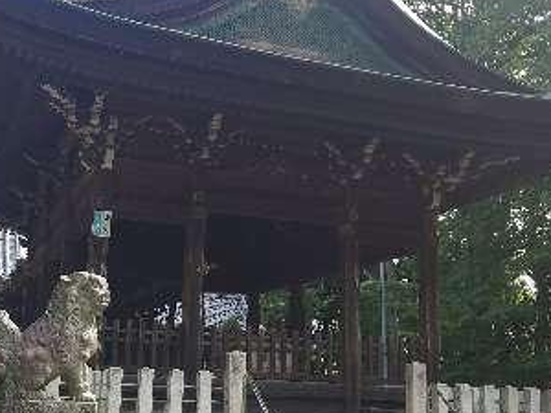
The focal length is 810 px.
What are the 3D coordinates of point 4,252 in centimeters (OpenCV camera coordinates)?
(-956, 161, 2812)

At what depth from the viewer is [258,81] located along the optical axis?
29.5ft

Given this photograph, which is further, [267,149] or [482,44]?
[482,44]

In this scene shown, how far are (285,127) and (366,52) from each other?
245cm

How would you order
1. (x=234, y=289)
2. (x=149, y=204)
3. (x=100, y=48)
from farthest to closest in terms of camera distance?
(x=234, y=289)
(x=149, y=204)
(x=100, y=48)

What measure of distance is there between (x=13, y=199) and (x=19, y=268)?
165 centimetres

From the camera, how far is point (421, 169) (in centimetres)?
1115

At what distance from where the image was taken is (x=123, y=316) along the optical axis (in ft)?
57.3

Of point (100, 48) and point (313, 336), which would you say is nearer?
point (100, 48)

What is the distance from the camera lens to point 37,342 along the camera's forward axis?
5018mm

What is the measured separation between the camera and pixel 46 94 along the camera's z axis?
29.6ft

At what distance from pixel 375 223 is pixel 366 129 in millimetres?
1709

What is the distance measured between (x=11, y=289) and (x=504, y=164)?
1050cm

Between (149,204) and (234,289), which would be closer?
(149,204)

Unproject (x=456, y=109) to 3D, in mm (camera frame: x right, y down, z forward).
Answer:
(2185, -1183, 9871)

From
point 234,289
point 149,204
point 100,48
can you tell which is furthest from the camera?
point 234,289

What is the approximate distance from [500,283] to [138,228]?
8.63m

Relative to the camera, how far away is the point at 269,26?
11.1 m

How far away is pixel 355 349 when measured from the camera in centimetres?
1016

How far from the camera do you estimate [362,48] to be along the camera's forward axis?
38.3ft

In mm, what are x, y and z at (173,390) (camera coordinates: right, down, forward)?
(-980, 1756, 7735)

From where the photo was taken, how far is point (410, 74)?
11635 mm

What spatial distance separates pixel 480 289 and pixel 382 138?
889 cm
